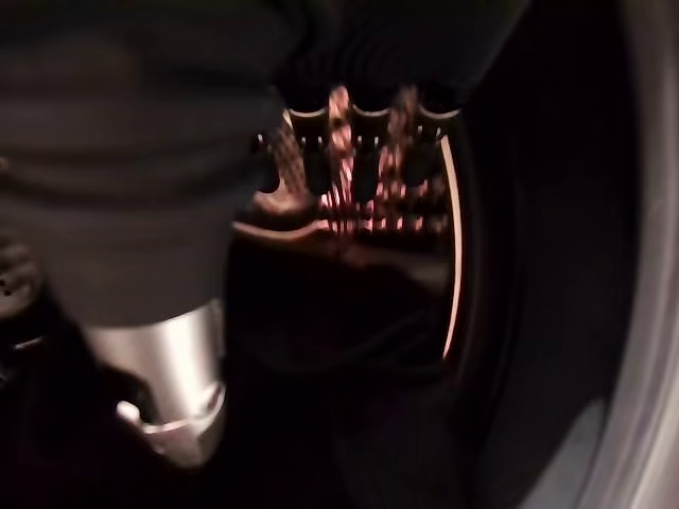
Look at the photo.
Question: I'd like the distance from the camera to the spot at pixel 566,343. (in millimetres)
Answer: 130 millimeters or so.

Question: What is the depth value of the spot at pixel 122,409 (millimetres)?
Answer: Its depth is about 79 millimeters.

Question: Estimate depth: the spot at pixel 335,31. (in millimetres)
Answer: About 62 millimeters.

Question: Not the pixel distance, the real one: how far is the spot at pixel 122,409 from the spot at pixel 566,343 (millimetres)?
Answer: Just about 151 millimeters.

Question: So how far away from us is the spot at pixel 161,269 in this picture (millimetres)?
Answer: The depth is 63 millimeters.

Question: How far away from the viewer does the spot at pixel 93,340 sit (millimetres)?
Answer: Roughly 71 millimeters from the viewpoint.

